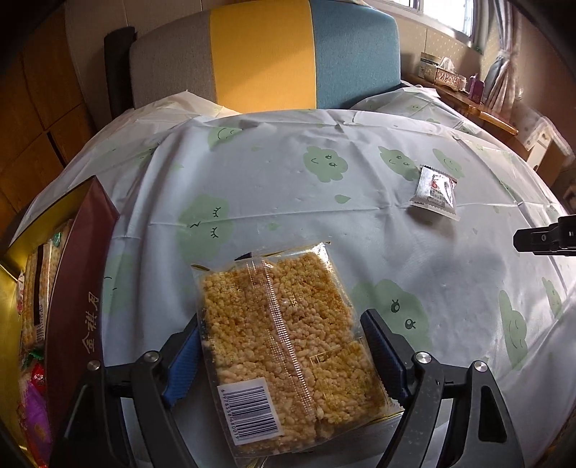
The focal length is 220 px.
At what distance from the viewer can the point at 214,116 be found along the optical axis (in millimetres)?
557

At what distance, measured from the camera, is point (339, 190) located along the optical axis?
184 mm

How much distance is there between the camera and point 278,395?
0.074 m

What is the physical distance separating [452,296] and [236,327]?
0.144 metres

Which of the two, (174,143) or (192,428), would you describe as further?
(174,143)

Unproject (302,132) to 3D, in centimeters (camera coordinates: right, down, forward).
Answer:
(2.0, -14.9, 24.9)

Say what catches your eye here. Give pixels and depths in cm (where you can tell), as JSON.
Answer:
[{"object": "white wrapped snack bar", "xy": [436, 193], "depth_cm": 17.3}, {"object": "tissue box", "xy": [445, 75]}, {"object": "open dark red box", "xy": [79, 288]}]

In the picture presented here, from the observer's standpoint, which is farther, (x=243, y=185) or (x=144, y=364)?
(x=243, y=185)

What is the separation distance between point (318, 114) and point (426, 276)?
0.279m

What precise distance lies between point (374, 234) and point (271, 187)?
95mm

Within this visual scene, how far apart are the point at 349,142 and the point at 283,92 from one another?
642 millimetres

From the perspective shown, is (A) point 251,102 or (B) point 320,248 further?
(A) point 251,102

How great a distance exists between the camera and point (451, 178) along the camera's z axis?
193mm

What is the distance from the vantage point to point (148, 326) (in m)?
0.111

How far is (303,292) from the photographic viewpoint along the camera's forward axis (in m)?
0.107

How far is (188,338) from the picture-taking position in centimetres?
8.4

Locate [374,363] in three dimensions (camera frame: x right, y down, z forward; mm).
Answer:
(40, 51, 85)

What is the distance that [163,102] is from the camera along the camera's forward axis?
1.644ft
